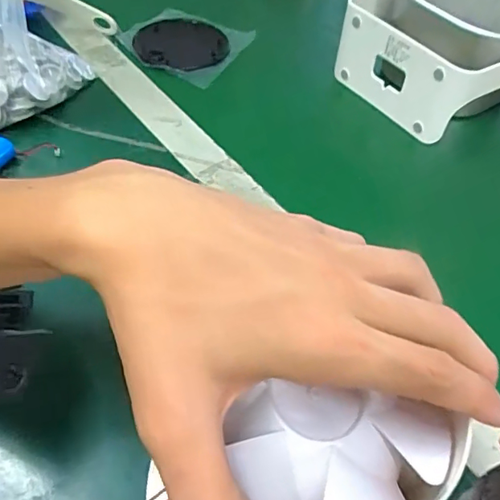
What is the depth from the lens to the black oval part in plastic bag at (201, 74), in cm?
55.8
